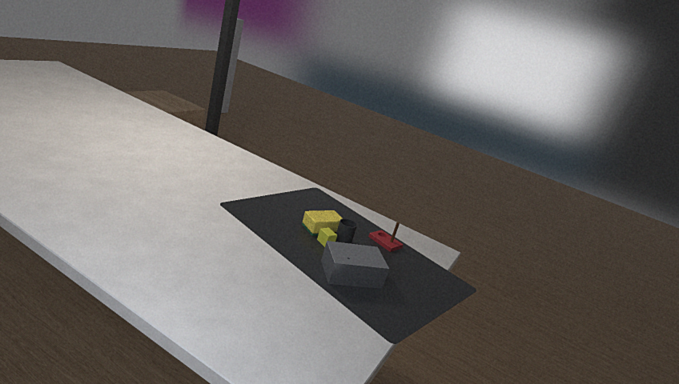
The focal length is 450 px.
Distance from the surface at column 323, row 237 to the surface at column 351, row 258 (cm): 13.8
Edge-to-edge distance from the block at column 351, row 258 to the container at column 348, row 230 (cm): 7.6
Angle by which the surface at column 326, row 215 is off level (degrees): 0
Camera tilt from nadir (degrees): 68
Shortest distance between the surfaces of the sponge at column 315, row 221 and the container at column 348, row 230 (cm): 0.7
